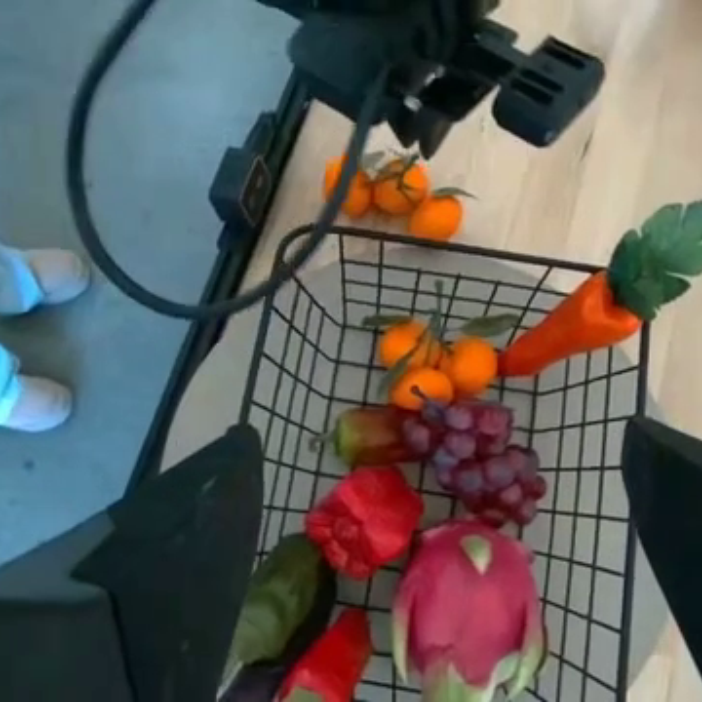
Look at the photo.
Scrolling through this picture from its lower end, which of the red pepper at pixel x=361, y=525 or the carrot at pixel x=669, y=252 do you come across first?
The red pepper.
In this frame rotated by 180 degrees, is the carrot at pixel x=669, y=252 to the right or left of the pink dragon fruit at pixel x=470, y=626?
Left.
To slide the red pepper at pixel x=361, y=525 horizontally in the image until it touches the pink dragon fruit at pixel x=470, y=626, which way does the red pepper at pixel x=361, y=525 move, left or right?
Right.
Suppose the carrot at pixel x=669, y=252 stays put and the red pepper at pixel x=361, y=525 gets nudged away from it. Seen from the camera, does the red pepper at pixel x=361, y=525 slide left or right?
Left.
